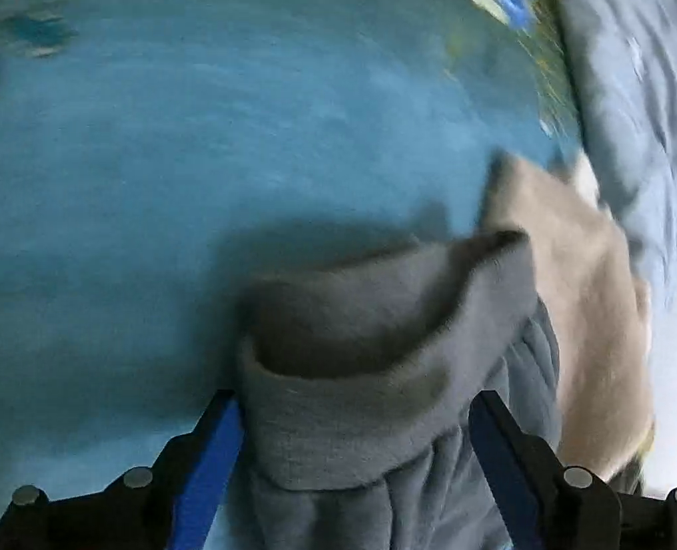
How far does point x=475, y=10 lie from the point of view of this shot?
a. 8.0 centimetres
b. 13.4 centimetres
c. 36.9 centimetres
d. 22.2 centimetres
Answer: d.
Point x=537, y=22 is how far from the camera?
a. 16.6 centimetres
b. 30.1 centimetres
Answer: b.
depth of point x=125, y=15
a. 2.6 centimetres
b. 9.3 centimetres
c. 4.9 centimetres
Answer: b.
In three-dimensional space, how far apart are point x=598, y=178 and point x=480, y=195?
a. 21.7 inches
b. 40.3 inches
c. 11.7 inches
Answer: c.
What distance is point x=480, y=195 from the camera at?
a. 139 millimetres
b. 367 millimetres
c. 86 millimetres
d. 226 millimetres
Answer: d.
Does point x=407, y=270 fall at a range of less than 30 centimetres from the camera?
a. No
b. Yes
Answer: b.
